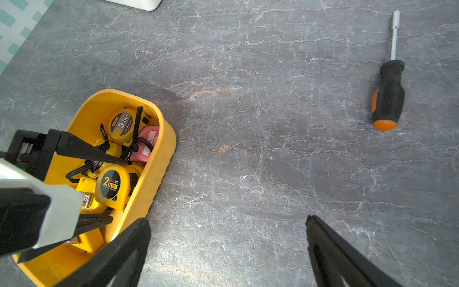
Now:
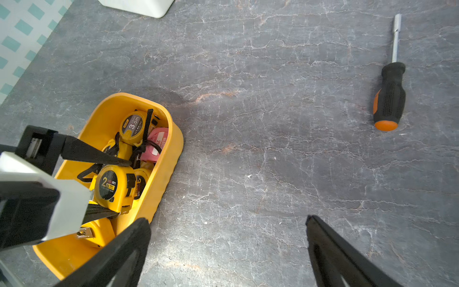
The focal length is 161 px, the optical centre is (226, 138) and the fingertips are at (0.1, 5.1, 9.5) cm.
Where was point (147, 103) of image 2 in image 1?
[137, 100]
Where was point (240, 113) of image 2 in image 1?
[235, 111]
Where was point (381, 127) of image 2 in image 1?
[380, 126]
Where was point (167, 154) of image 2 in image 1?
[159, 154]
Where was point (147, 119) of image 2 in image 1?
[137, 117]
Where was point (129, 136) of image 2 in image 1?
[119, 135]
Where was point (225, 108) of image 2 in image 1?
[220, 106]
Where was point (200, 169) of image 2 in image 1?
[194, 170]
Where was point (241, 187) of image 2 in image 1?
[236, 188]
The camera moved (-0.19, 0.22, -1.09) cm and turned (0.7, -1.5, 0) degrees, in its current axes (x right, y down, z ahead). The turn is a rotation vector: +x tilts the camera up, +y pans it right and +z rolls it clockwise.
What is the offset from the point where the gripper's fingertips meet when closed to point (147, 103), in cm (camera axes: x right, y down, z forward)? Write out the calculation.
Match in image 1: (137, 100)
Lens distortion: small
With the camera's turn undone = (137, 100) rotated by (-0.7, 1.5, 0) degrees = (143, 103)
Shift in x = 143 - 147 = -4 px, too small to triangulate
Estimated depth ~ 26.0 cm
Right of the camera ~ -12.7 cm
Down from the camera ~ -5.3 cm
From the fingertips = (right, down, depth) - fingertips = (-12.7, -5.3, 26.0) - (0.1, 5.1, 9.5) = (-12.8, -10.4, 16.5) cm
Between the fingers? no
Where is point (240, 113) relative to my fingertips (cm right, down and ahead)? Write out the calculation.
Match in image 1: (235, 111)
Lens distortion: small
With the camera's turn undone = (235, 111) rotated by (-0.7, 1.5, 0) degrees = (239, 113)
Shift in x = 239 - 240 = -1 px, too small to triangulate
Estimated depth ~ 28.8 cm
Right of the camera ~ 2.6 cm
Down from the camera ~ -4.2 cm
From the fingertips = (right, down, depth) - fingertips = (2.6, -4.2, 28.8) - (0.1, 5.1, 9.5) = (2.5, -9.3, 19.3) cm
Between the fingers? no
